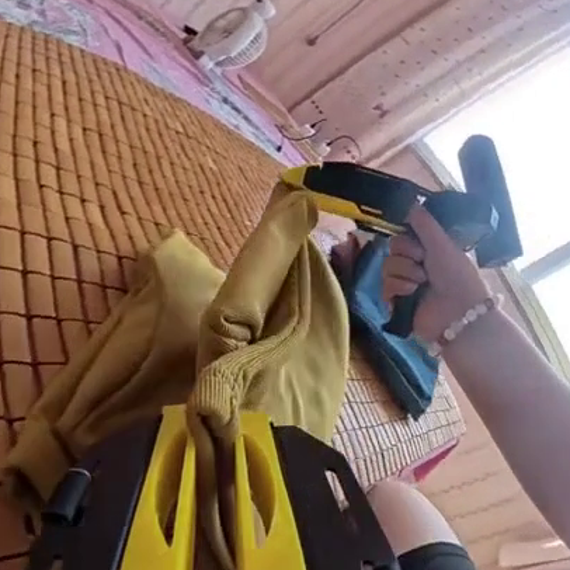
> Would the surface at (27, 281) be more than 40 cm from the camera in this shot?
no
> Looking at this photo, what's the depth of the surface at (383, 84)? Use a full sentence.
Along the camera's viewing axis, the surface at (383, 84) is 182.0 cm out.
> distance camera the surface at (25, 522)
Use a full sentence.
The surface at (25, 522) is at a depth of 13.9 cm.
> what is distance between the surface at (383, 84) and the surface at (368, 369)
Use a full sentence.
Measured point to point, the surface at (383, 84) and the surface at (368, 369) are 165.6 cm apart.
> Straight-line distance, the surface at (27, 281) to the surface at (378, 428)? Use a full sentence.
The estimated distance from the surface at (378, 428) to the surface at (27, 281) is 48.7 cm.
